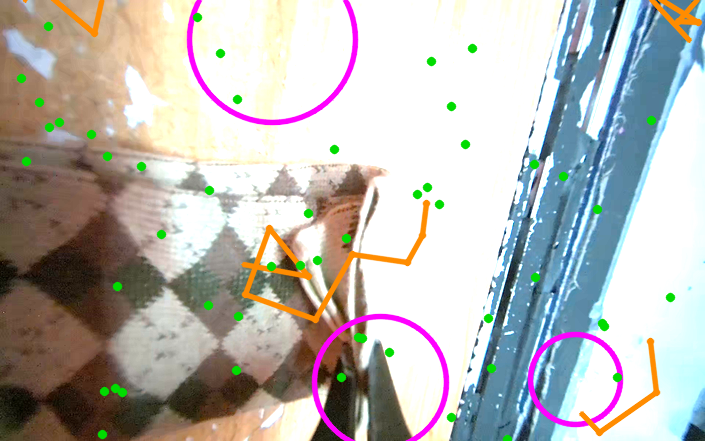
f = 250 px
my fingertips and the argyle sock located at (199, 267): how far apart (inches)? 2.5 inches
